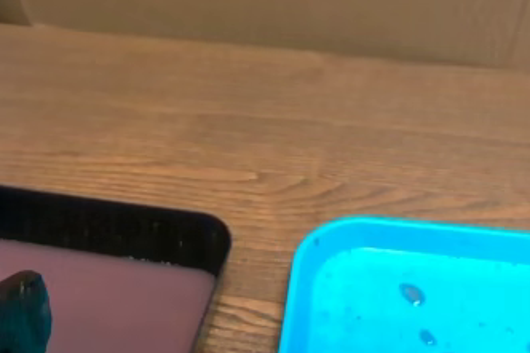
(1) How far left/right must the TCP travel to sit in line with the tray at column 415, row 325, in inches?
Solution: 2.5 in to the right
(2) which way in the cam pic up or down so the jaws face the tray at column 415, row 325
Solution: Down
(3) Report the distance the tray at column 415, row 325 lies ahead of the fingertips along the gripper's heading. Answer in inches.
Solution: Roughly 5.3 in
